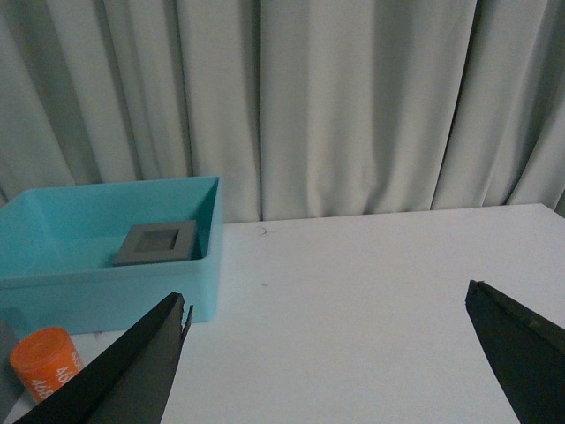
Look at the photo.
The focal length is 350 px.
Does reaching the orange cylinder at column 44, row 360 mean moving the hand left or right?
Looks like left.
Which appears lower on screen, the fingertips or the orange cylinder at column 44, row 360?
The orange cylinder at column 44, row 360 is lower in the picture.
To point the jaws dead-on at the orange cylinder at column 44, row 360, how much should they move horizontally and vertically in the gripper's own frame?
It's 21.4 centimetres left and 18.9 centimetres down in the gripper's frame.
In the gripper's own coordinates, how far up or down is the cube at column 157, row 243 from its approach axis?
The TCP, moving up or down in the end effector's frame to center on the cube at column 157, row 243, needs to go 18.8 centimetres down.
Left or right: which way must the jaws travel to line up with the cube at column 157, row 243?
Left.
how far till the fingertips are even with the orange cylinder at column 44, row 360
About 12.1 centimetres, forward only.
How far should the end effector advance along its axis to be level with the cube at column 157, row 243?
29.9 centimetres along the approach axis.
